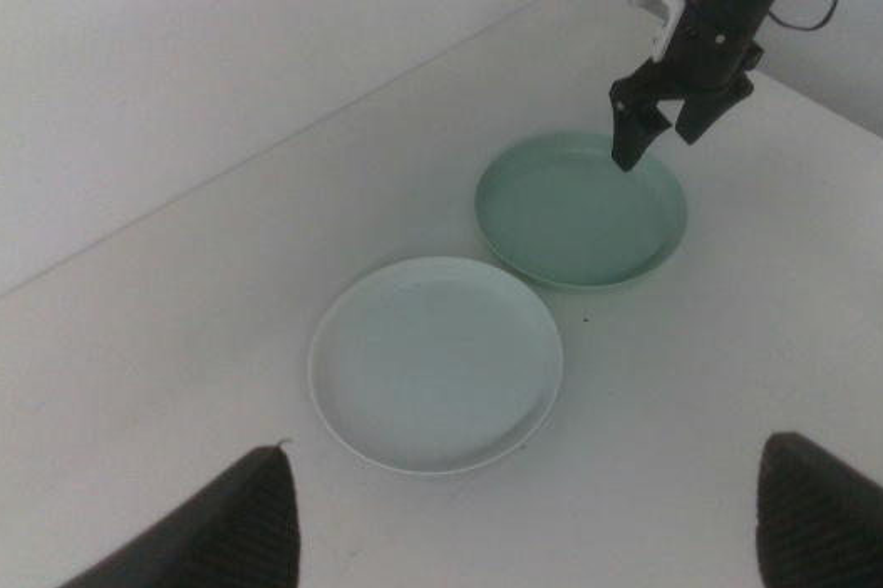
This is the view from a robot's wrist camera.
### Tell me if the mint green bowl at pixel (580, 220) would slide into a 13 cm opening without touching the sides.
no

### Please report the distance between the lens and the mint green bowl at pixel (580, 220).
658 mm

